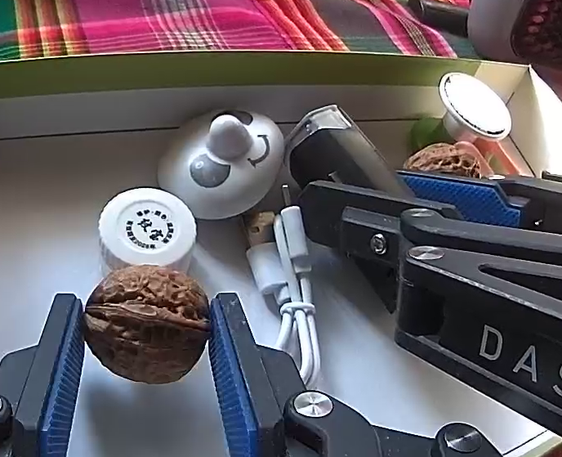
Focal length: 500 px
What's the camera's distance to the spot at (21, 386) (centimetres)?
7.8 cm

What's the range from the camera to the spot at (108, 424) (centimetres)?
11.7 cm

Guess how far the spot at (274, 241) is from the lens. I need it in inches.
6.1 in

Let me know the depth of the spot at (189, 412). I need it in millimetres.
125 mm

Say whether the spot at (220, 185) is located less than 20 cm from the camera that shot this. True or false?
true

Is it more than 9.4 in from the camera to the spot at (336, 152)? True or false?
false

